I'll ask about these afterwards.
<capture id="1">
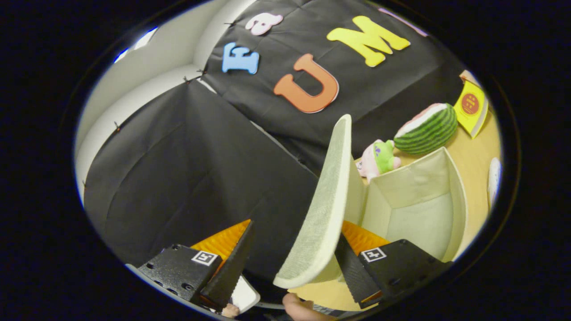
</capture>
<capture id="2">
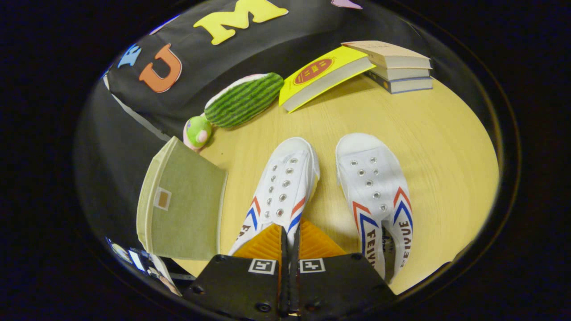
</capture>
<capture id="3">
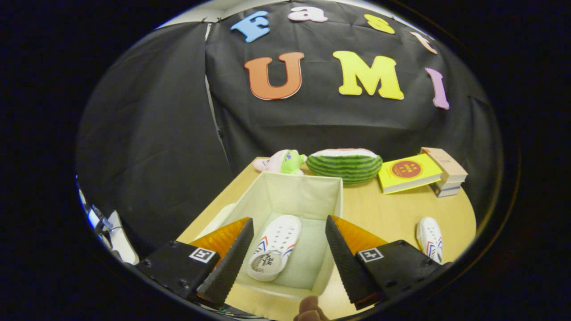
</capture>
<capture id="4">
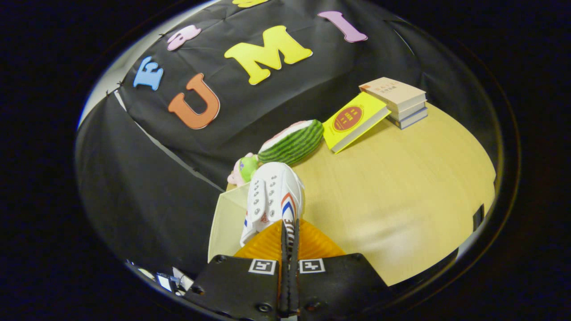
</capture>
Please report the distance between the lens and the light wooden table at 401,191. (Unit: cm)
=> 29 centimeters
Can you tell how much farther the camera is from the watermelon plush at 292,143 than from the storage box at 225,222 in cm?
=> 14 centimeters
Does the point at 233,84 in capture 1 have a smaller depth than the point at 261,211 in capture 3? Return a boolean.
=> false
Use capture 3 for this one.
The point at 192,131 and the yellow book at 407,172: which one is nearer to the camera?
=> the yellow book at 407,172
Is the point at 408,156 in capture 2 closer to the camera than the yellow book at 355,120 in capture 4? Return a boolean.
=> true
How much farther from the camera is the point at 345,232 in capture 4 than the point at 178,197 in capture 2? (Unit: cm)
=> 10 centimeters
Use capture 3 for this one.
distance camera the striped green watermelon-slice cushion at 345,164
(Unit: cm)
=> 46 centimeters
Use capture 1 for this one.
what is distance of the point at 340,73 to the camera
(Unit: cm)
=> 51 centimeters
